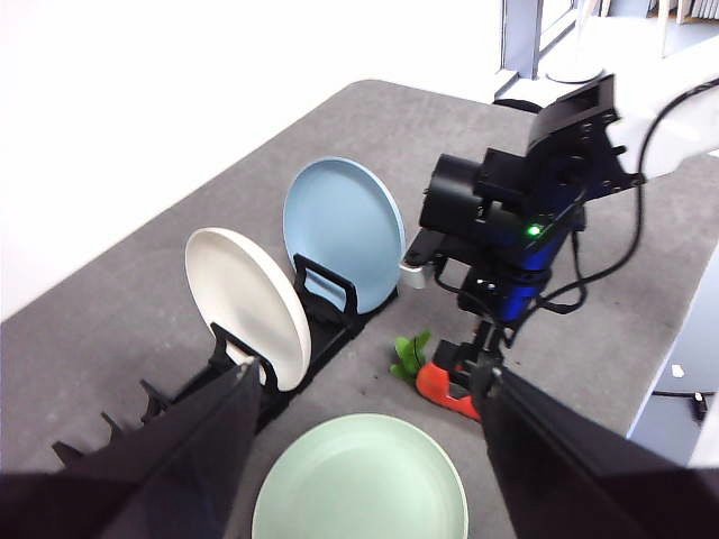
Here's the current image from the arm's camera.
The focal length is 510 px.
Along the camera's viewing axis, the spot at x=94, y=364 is 68 centimeters out.
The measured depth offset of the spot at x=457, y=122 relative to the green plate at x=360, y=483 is 48 centimeters.
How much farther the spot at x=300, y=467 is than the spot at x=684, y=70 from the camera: 24 centimeters.
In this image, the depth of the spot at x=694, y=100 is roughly 29 centimeters.
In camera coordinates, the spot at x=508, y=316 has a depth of 42 centimeters.
